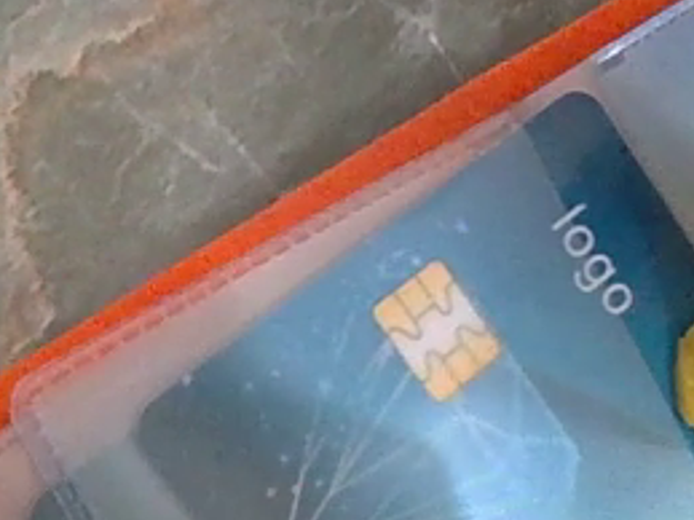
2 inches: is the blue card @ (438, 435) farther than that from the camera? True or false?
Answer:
True.
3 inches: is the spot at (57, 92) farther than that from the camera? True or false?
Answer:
True.
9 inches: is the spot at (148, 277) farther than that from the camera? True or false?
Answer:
False.
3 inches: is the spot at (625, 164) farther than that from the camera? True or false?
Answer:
True.
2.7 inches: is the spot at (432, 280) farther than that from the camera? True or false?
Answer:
True.
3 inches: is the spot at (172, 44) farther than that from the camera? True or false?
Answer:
True.
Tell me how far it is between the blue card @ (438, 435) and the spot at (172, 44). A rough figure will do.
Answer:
Approx. 2 inches.
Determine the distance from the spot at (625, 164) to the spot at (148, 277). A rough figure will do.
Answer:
Approx. 2 inches.
